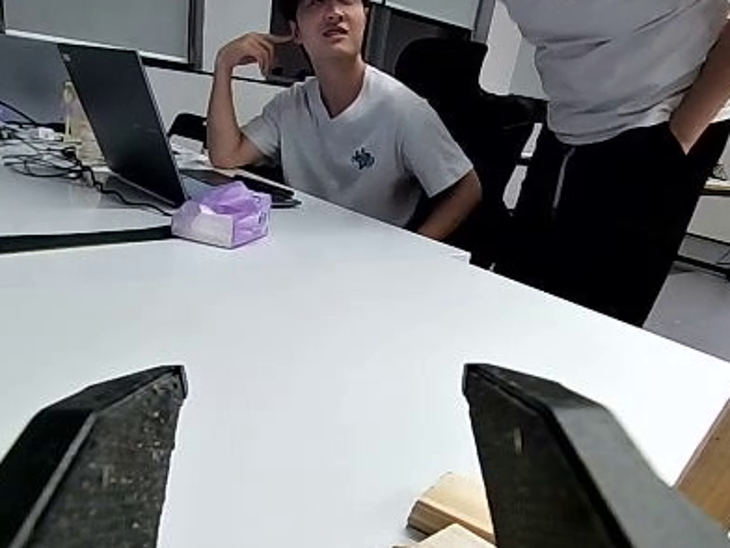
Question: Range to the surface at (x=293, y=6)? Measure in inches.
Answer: about 46.6 in

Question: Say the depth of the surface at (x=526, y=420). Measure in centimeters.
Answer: about 7.5 cm

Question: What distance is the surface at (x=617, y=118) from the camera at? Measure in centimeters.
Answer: about 104.5 cm

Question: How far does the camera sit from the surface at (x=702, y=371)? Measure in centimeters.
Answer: about 56.9 cm

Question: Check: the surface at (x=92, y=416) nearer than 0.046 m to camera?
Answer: no

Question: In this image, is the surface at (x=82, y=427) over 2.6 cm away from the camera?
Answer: yes

